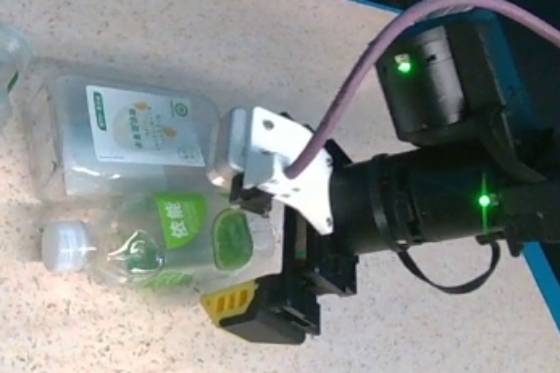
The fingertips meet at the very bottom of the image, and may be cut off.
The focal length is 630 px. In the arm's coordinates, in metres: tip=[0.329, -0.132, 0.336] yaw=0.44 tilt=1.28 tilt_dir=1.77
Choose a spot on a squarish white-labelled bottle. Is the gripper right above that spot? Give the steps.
Squarish white-labelled bottle: pixel (128, 126)
Going straight down, the gripper lands: below the image
Gap right in the image ≈ 0.052 m
Gap up in the image ≈ 0.256 m
Image right, in the arm's axes = (cos(yaw), sin(yaw)) = (cos(0.44), sin(0.44)) = (0.905, 0.426)
Image up, in the arm's axes = (-sin(yaw), cos(yaw)) = (-0.426, 0.905)
Move = gap right × image right + gap up × image up = 0.052 × (0.905, 0.426) + 0.256 × (-0.426, 0.905) = (-0.062, 0.254) m
Goal = tip + move = (0.329, -0.132) + (-0.062, 0.254) = (0.267, 0.122) m
Distance to move = √((-0.062)² + 0.254²) = 0.261 m
Lined up (within 0.02 m)? 0.261 ≥ 0.02, so no
